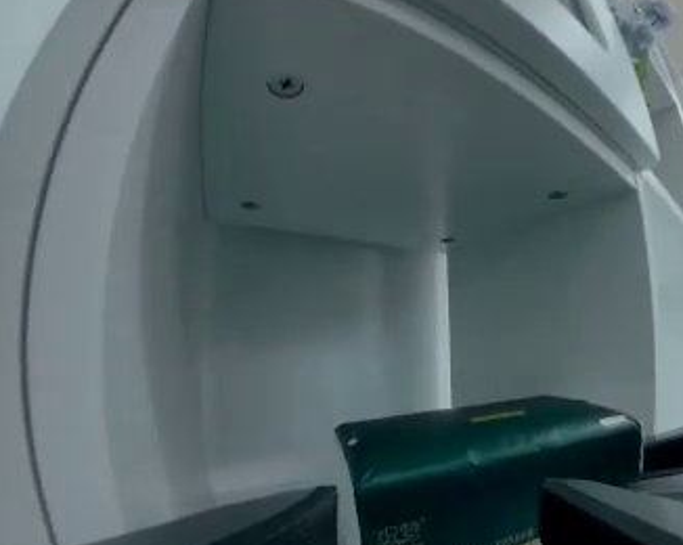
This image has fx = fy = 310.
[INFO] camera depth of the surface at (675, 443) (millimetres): 99
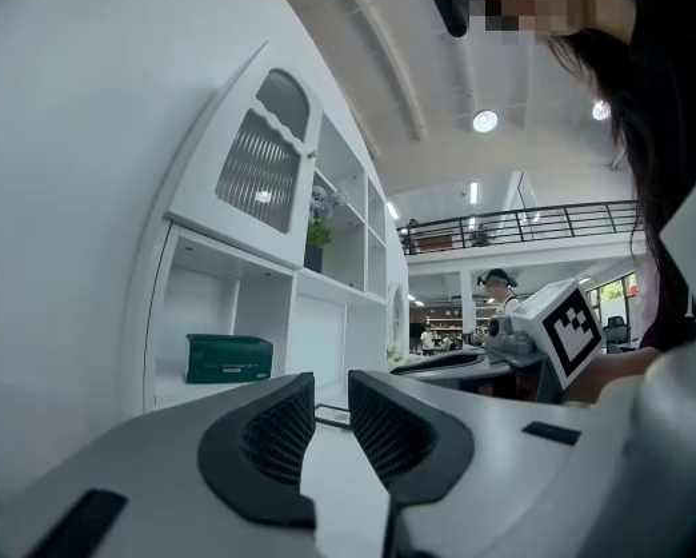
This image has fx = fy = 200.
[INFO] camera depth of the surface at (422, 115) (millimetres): 4054
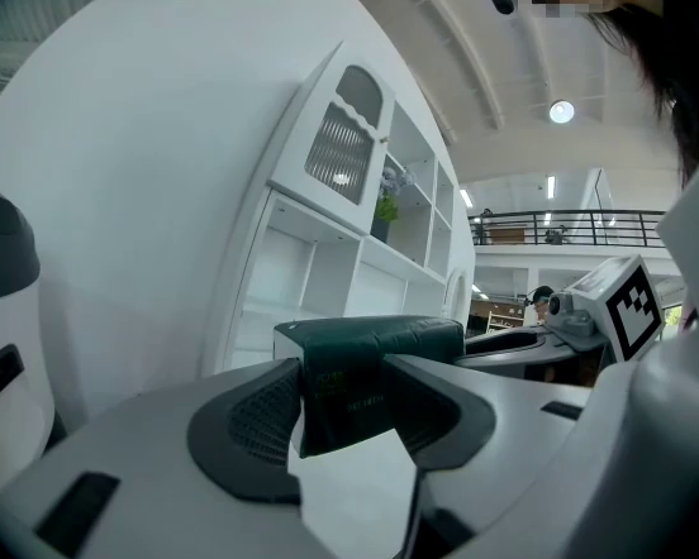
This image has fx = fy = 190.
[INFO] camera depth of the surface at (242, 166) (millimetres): 481
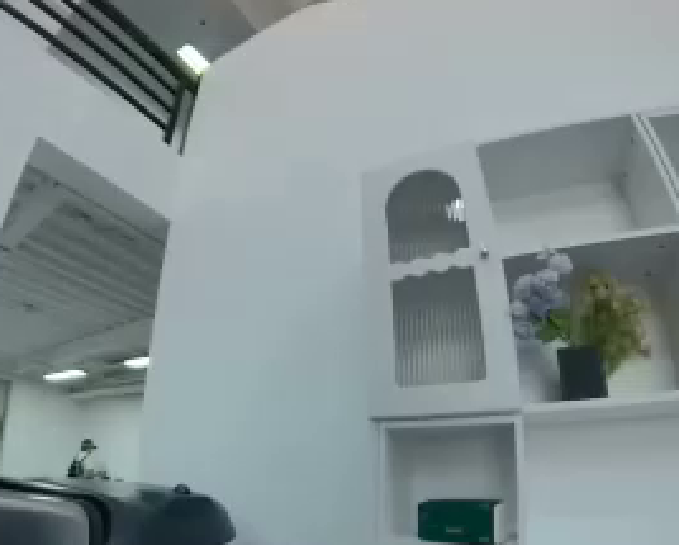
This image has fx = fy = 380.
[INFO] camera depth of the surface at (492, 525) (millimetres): 571
